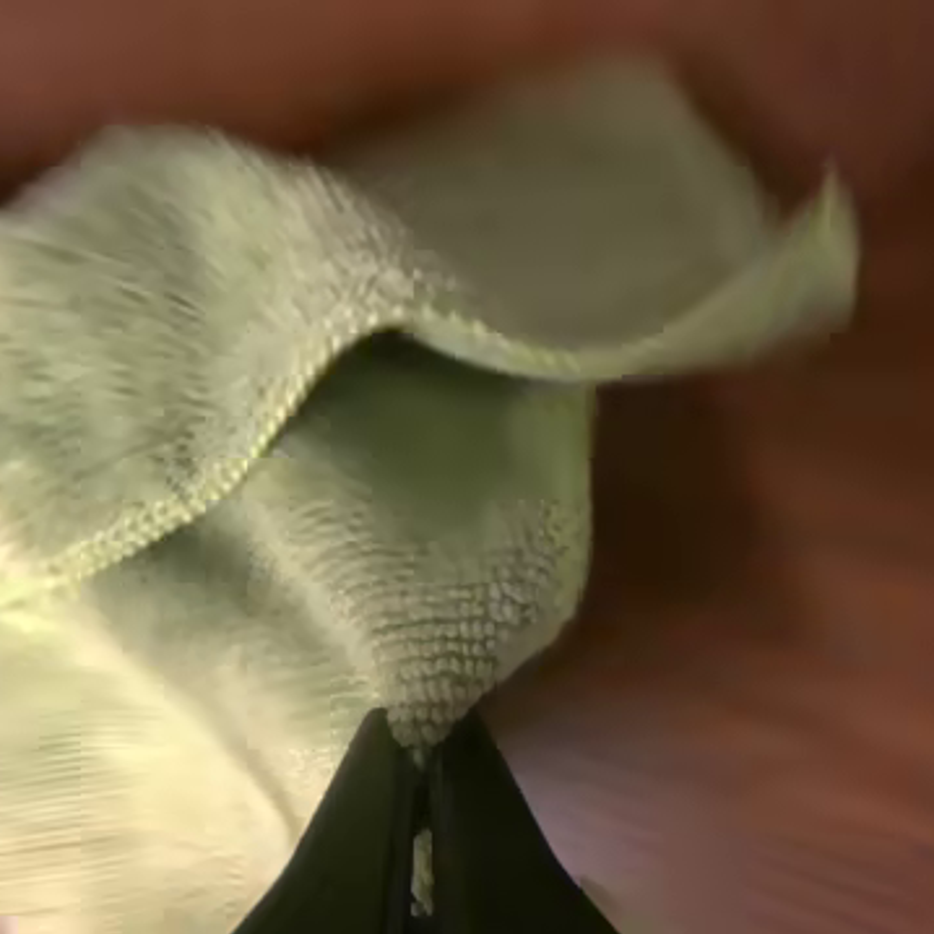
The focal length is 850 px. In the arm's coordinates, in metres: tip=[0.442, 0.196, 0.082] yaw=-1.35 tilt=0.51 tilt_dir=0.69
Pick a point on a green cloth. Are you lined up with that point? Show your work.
Green cloth: at (180, 495)
Going straight down, the gripper lands at: (513, 630)
Error right in the picture ≈ -0.063 m
Error up in the picture ≈ 0.030 m
Picture right, in the arm's axes = (cos(yaw), sin(yaw)) = (cos(-1.35), sin(-1.35)) = (0.219, -0.976)
Picture up, in the arm's axes = (-sin(yaw), cos(yaw)) = (0.976, 0.219)
Move = error right · picture right + error up · picture up = -0.063 · (0.219, -0.976) + 0.030 · (0.976, 0.219) = (0.015, 0.068) m
Target = tip + move = (0.442, 0.196) + (0.015, 0.068) = (0.457, 0.264) m
Length of the move = √(0.015² + 0.068²) = 0.070 m
Lined up (within 0.02 m)? 0.070 ≥ 0.02, so no
